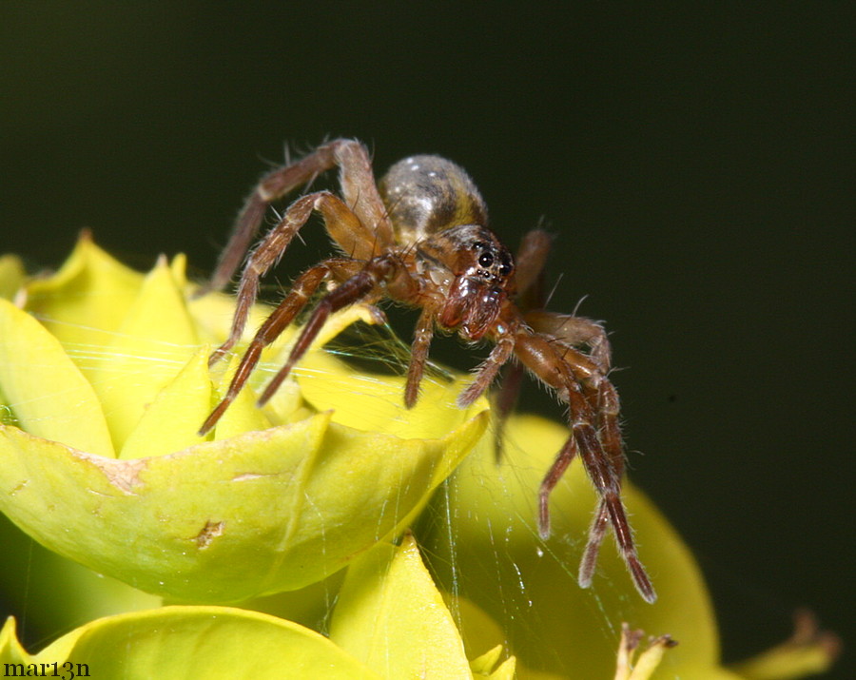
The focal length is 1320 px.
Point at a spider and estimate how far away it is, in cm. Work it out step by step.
Pixel: (451, 295)
Opposite edges: (264, 177), (652, 588)
Apparent span = √((652 - 264)² + (588 - 177)²) = 565 px
Real span ≈ 1.2 cm
Distance = focal length × real span / apparent span = 1320 × 1.2 / 565 = 2.8 cm
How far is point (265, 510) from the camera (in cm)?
1.8
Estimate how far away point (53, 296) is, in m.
0.022
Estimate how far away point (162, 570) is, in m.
0.018
